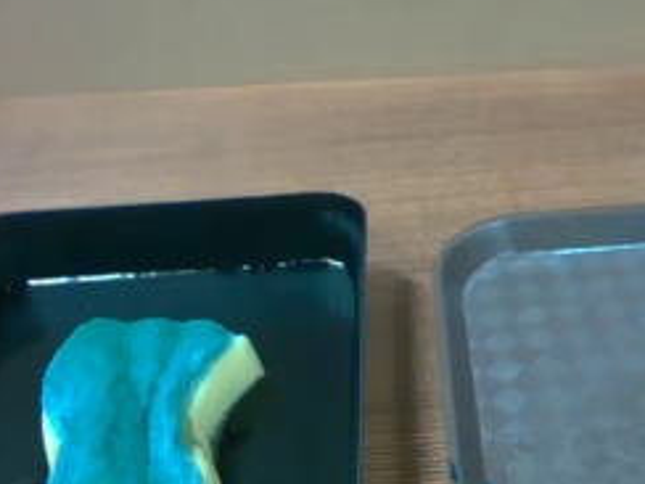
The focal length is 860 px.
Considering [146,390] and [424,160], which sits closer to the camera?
[146,390]

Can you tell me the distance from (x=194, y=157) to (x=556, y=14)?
10.26 inches

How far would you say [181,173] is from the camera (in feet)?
1.72

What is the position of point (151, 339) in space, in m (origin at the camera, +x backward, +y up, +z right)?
(-0.344, -0.037, -0.062)

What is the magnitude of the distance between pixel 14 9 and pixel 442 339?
0.40m

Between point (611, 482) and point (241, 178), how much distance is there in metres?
0.29

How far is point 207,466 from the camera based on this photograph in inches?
11.76

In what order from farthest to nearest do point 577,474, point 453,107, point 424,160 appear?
point 453,107 → point 424,160 → point 577,474

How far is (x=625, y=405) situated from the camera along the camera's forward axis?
0.32 m

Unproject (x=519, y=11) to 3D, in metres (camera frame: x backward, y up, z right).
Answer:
(-0.576, 0.159, 0.135)

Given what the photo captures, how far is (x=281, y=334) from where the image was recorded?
1.269 ft

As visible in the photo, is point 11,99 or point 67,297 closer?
point 67,297

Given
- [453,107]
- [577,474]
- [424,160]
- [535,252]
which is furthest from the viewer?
[453,107]

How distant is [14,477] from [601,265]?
0.853ft

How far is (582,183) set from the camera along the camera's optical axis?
0.47 m

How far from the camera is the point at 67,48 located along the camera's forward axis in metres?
0.62

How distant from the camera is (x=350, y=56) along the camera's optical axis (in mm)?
605

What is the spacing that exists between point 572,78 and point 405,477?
0.36 metres

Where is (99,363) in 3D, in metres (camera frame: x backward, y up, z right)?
(-0.337, -0.044, -0.079)

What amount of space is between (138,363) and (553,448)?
0.16m

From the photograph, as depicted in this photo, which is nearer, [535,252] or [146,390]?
[146,390]

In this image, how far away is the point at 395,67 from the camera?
607 millimetres

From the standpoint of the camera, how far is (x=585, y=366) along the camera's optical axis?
0.34 meters
